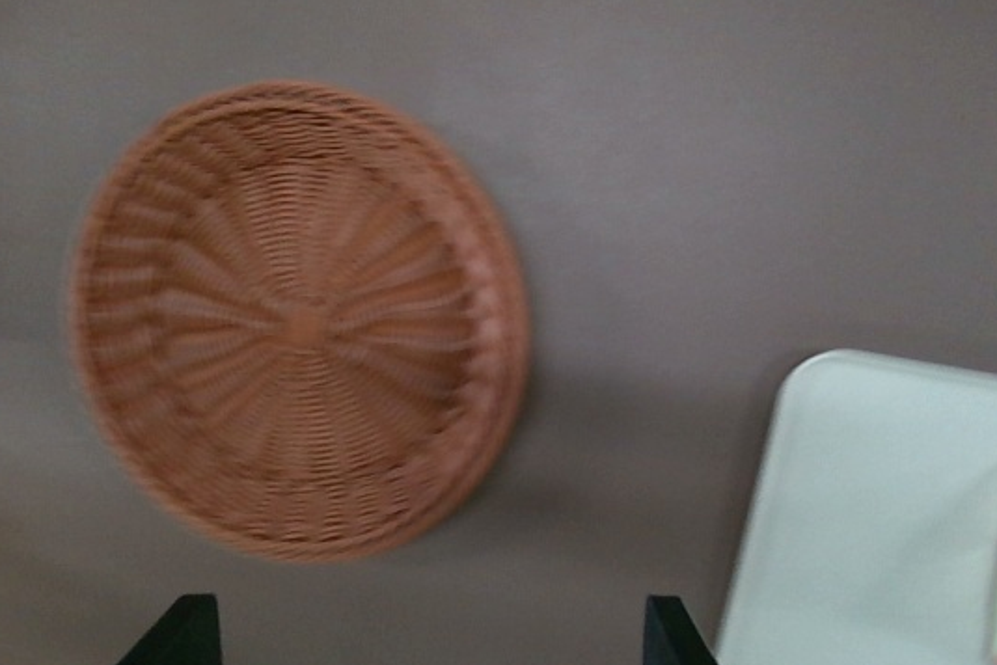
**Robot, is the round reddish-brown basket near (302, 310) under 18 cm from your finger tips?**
Nope

